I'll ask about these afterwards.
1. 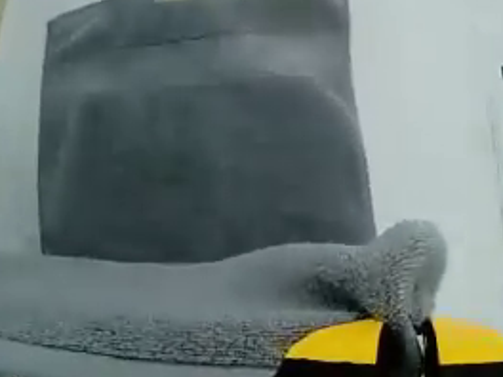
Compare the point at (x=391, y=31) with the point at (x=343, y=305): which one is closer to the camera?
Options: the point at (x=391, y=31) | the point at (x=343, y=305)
the point at (x=343, y=305)
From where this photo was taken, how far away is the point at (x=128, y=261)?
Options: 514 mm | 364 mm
364 mm
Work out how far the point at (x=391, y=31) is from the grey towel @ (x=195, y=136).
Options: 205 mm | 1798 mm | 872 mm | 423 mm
205 mm
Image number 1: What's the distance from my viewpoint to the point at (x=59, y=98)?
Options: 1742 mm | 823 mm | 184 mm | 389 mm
389 mm
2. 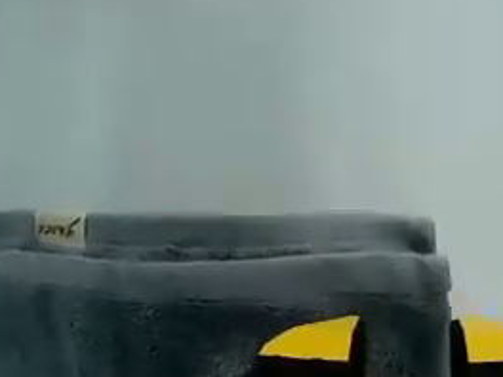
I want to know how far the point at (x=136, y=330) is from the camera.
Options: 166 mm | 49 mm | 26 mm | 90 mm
166 mm
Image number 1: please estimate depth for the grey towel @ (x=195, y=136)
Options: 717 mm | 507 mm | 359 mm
359 mm
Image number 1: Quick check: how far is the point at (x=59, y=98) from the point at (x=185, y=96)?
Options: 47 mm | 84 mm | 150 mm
150 mm
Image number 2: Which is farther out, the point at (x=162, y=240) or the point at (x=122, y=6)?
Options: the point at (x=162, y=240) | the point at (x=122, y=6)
the point at (x=122, y=6)
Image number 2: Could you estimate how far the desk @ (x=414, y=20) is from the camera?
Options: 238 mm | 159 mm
159 mm
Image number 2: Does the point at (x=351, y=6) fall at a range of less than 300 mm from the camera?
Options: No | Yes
Yes
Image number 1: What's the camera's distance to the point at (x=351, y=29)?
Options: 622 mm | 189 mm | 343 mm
343 mm
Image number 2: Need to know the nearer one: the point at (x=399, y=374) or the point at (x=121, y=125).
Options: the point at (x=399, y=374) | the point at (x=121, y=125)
the point at (x=399, y=374)
